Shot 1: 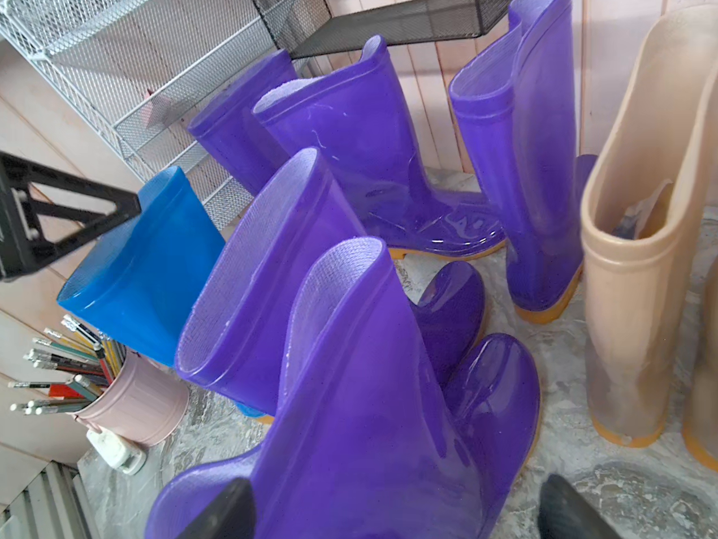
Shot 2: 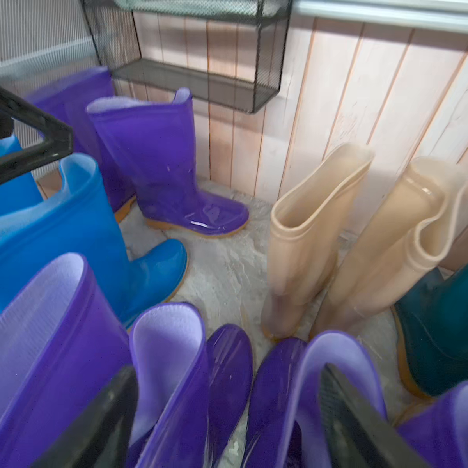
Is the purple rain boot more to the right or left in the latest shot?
left
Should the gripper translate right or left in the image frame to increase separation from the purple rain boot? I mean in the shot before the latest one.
left
